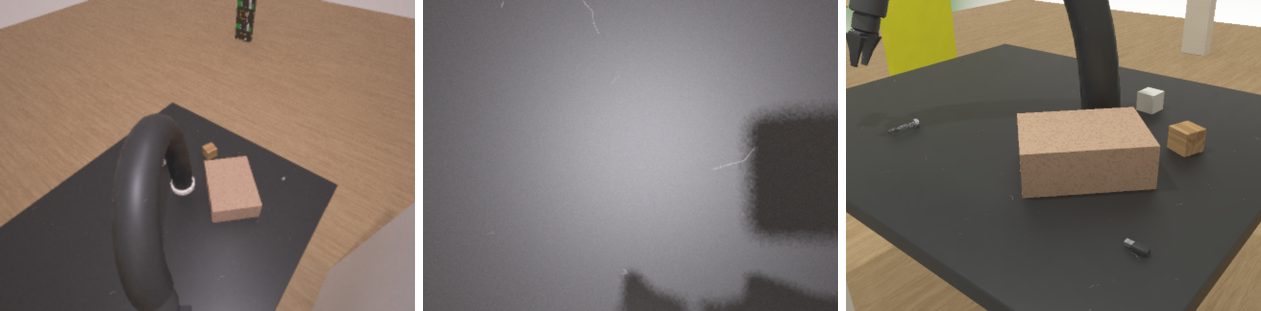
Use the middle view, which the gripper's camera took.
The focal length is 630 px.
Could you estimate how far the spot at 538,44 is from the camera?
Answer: 24.8 centimetres
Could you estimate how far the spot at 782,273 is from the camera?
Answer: 23.4 centimetres
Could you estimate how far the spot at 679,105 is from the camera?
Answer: 24.0 centimetres
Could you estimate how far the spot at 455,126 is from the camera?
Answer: 25.3 centimetres
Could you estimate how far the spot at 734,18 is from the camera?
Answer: 23.7 centimetres
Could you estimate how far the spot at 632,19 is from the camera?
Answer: 24.3 centimetres
